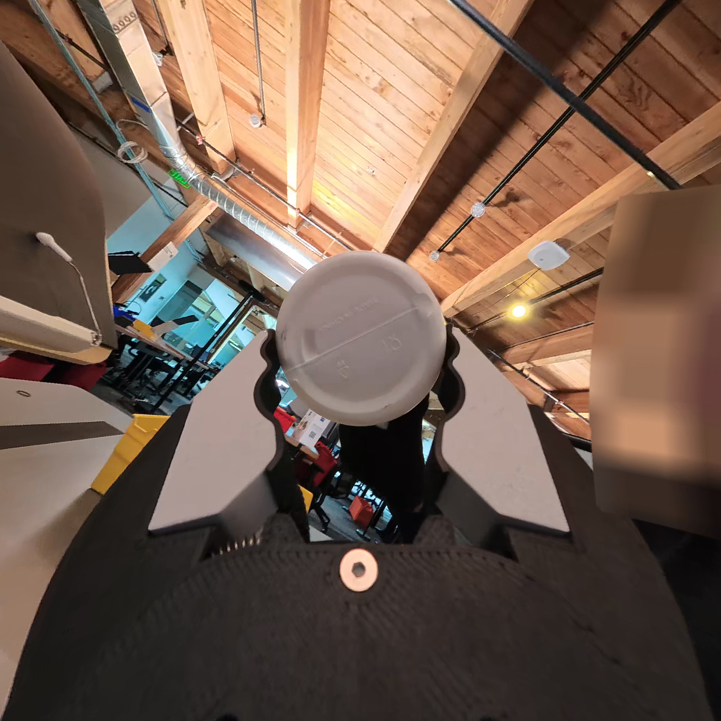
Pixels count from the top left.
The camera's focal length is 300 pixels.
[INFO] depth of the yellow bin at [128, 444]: 40 cm
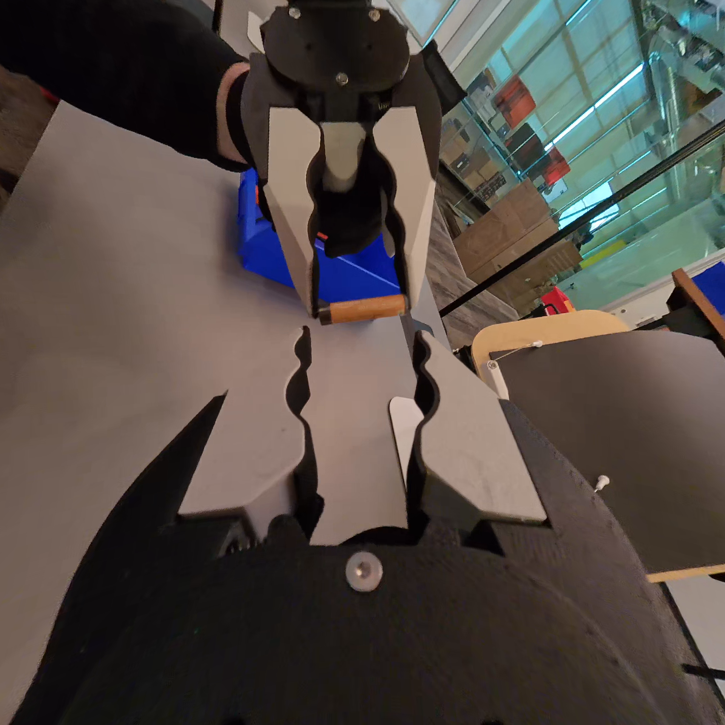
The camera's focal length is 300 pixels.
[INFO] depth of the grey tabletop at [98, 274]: 31 cm
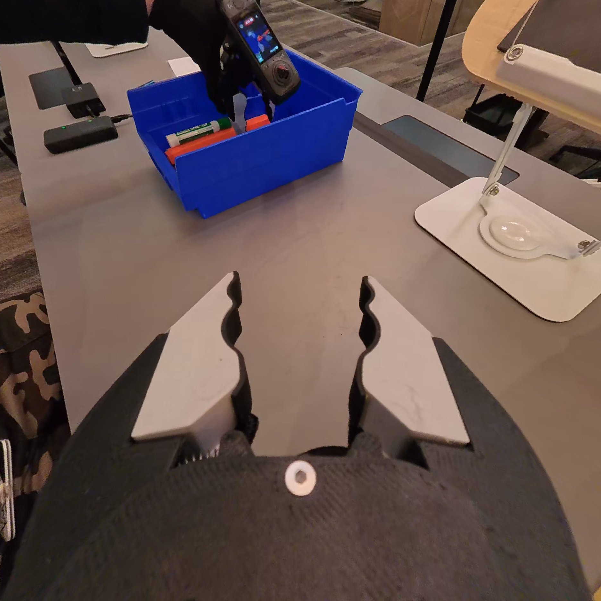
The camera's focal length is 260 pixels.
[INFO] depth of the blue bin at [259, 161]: 36 cm
